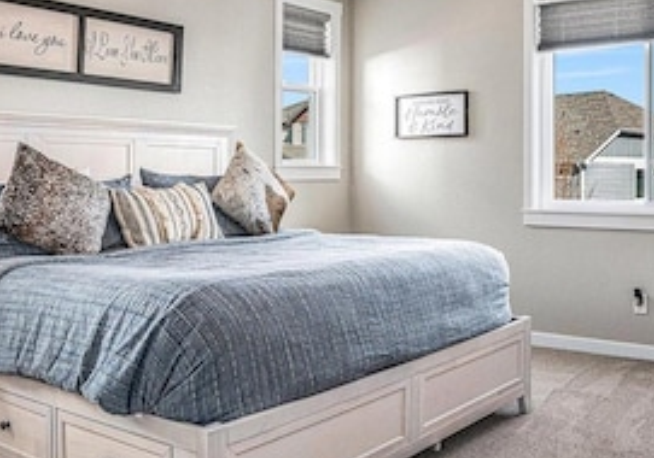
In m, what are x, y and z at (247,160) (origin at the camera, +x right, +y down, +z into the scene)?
(-0.43, -0.39, 4.37)

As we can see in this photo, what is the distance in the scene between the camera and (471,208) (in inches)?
217

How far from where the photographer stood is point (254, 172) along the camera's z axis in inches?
170

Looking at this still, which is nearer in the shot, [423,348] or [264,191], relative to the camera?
[423,348]

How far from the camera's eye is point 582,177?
5.12 m

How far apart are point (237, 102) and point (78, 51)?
3.88 feet

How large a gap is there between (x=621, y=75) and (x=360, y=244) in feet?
7.94

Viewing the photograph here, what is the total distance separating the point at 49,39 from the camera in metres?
4.23

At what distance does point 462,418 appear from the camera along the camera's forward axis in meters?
3.27

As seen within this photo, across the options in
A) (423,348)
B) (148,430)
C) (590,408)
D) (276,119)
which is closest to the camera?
(148,430)

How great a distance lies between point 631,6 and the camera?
4.71 meters

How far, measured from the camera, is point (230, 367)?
2.26 m

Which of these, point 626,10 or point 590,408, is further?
point 626,10

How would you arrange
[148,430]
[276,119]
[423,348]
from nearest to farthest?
[148,430] < [423,348] < [276,119]

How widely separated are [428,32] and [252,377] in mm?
3940

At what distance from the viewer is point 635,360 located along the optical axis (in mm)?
4710

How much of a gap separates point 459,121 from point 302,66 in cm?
129

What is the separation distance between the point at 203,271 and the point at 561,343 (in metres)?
3.13

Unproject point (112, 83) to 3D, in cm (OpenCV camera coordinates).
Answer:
(-121, -84, 452)

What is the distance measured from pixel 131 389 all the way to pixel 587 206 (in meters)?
3.60

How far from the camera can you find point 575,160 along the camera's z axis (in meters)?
5.15

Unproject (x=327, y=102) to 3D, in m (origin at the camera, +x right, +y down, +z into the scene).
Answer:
(0.02, -0.99, 6.02)

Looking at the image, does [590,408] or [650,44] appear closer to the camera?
[590,408]
